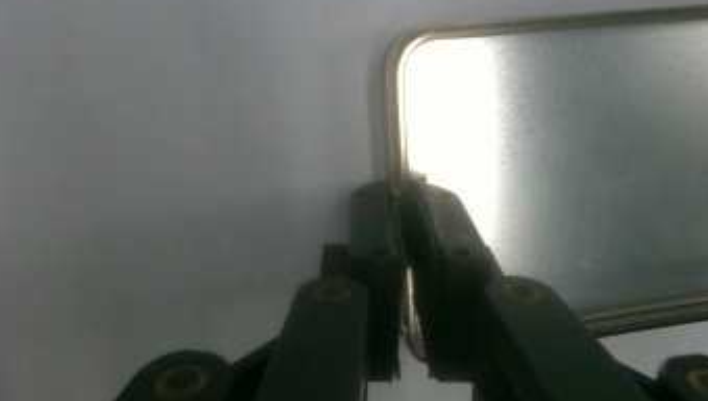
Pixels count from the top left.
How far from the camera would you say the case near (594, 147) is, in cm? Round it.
Roughly 11 cm.
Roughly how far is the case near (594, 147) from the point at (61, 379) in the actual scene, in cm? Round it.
I get 14 cm.
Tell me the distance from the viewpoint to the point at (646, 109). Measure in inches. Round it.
I'd estimate 4 in.
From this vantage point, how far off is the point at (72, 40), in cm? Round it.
The camera is 9 cm from the point at (72, 40).
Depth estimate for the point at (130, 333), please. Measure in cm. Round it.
Looks like 11 cm.
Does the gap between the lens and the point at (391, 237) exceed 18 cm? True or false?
False.
